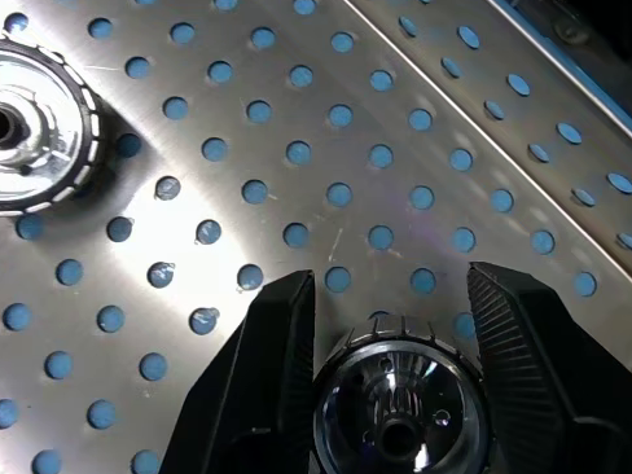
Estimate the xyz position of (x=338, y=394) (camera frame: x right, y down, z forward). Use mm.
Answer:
(5, 32, 104)

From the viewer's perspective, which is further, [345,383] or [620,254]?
[620,254]

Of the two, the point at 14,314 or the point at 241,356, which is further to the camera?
the point at 14,314

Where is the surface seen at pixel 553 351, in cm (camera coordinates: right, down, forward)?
(3.3, 1.6, 7.0)

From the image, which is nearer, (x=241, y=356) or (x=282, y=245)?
(x=241, y=356)

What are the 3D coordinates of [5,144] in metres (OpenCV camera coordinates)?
(-0.068, -0.021, 0.115)

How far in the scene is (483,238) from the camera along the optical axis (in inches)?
5.27

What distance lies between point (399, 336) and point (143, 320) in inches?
2.59

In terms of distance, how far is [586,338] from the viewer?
7.2cm

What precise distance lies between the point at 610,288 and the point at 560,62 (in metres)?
0.064

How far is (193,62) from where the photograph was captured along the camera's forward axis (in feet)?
0.455

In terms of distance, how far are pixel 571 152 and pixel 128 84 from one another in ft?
0.377

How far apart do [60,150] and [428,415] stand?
0.100m

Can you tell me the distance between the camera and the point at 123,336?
12.9cm

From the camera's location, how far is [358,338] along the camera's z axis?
104mm

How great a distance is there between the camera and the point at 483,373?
0.329 feet

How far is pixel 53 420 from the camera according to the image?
0.414ft

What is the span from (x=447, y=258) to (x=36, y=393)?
106 millimetres

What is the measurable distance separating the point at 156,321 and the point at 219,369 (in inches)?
2.31

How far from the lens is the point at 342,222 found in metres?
0.134

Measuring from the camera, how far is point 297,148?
0.447 ft

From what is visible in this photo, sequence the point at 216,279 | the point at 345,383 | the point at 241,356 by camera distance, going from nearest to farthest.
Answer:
1. the point at 241,356
2. the point at 345,383
3. the point at 216,279

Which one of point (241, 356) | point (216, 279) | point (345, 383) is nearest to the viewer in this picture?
point (241, 356)
